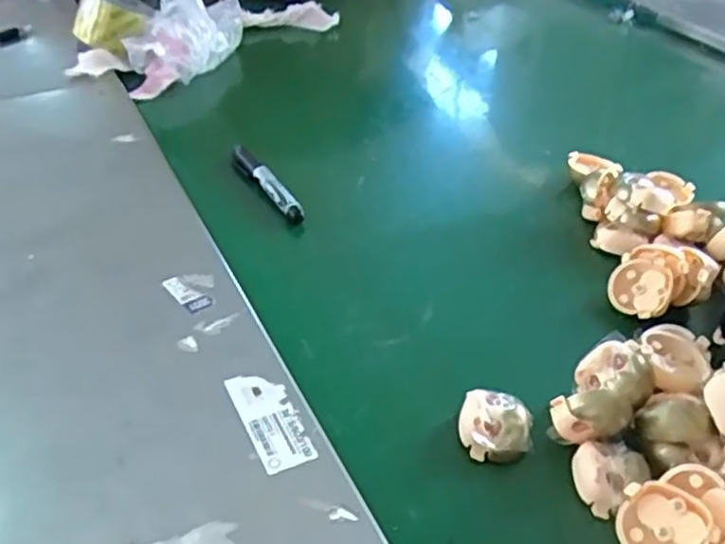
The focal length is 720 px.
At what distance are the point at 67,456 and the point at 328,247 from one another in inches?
11.72

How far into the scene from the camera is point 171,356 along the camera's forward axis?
0.481 meters

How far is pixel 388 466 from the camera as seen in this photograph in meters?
0.451

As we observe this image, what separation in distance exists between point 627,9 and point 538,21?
6.45 inches

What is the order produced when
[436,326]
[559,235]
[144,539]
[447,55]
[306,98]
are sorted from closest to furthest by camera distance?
[144,539] → [436,326] → [559,235] → [306,98] → [447,55]

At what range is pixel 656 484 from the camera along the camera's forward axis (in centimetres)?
41.5

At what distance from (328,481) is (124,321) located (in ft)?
0.619

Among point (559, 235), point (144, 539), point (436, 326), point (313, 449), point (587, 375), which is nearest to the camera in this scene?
point (144, 539)

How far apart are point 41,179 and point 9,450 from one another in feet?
0.957

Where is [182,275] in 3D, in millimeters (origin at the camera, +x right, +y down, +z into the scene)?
(-135, 2, 543)

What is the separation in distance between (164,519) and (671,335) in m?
0.358

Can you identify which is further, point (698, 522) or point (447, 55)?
point (447, 55)

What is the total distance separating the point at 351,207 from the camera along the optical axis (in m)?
0.659

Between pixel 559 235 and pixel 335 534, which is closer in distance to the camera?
pixel 335 534

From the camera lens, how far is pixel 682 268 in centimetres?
56.6

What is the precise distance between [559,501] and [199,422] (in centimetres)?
22.4

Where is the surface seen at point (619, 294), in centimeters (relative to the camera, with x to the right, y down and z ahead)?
(20.5, 1.8, 57.5)

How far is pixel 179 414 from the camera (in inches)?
17.63

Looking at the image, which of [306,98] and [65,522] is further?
[306,98]

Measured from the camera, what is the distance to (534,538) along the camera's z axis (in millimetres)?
428

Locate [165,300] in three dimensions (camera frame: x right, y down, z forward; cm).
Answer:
(-14.1, 2.1, 52.0)

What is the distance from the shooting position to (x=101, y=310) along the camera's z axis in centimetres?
51.0

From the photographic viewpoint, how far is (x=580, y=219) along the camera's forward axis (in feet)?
2.195
